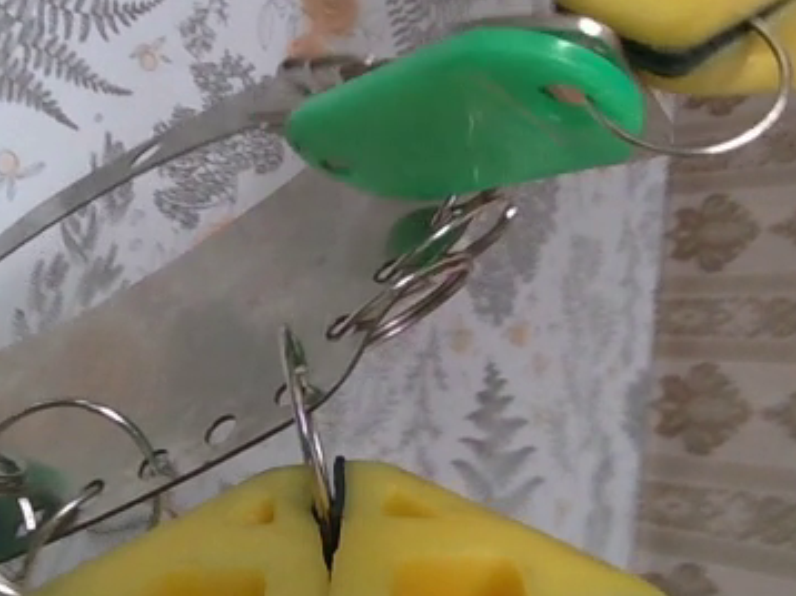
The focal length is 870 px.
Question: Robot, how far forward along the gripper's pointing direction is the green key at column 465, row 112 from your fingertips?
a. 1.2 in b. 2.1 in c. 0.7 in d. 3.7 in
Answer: c

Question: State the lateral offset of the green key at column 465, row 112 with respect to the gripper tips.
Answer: 0.6 in right

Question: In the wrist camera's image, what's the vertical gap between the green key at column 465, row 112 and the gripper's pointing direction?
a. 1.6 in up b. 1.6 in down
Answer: a

